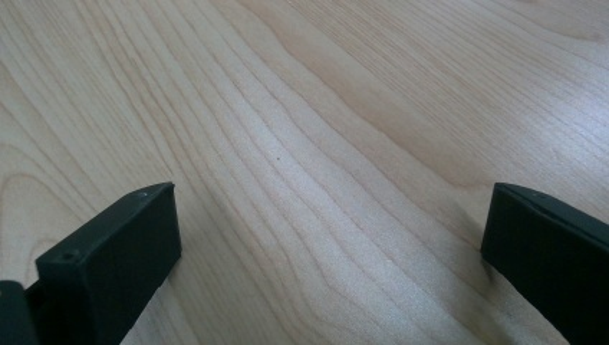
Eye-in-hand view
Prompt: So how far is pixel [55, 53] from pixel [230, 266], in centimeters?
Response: 12.6 centimeters

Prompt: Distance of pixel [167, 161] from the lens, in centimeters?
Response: 11.1 centimeters

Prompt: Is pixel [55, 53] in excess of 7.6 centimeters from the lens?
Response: yes

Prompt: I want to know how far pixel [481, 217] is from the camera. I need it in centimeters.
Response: 10.2 centimeters

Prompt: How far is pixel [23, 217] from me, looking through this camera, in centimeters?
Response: 10.2 centimeters

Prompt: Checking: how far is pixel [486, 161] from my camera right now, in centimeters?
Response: 11.1 centimeters

